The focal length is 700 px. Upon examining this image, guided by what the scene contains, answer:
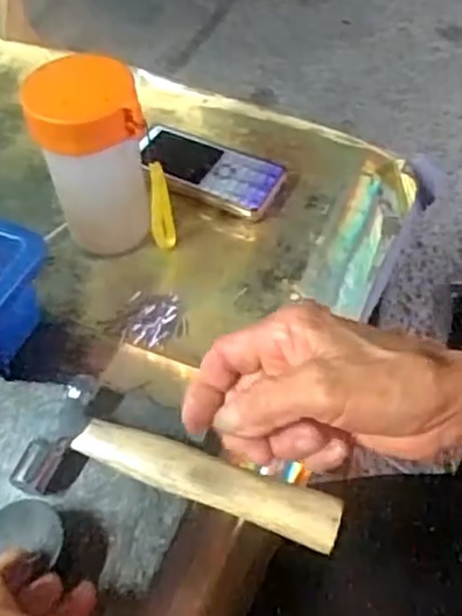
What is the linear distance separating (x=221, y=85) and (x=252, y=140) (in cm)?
100.6

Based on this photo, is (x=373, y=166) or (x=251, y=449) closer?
(x=251, y=449)

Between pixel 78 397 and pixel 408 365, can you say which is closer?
pixel 408 365

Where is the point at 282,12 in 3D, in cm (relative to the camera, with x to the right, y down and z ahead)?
(13.0, -74.3, 170.6)

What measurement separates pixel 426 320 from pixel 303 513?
33.96 inches

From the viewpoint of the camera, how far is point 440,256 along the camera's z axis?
1.23m

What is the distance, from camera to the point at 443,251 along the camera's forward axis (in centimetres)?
123.1

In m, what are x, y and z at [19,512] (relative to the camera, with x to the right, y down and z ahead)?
(-0.094, 0.090, 0.324)

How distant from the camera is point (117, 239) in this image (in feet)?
1.62

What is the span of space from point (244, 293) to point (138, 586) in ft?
0.71

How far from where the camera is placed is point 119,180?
0.46 metres

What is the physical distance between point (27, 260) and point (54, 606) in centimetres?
20.2

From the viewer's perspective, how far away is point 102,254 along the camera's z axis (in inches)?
19.94

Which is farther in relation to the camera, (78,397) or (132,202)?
(132,202)

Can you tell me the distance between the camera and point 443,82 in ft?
5.16

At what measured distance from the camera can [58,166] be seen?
443mm

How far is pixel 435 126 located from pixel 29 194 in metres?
1.12

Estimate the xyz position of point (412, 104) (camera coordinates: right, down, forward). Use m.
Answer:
(0.395, -0.443, 1.494)

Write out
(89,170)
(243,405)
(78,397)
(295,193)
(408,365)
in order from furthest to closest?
(295,193) > (89,170) > (78,397) > (243,405) > (408,365)

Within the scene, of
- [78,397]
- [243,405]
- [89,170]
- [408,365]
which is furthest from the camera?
[89,170]

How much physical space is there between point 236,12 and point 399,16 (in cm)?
45.3

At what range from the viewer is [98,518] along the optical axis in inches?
13.34

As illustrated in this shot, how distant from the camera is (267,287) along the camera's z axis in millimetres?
490
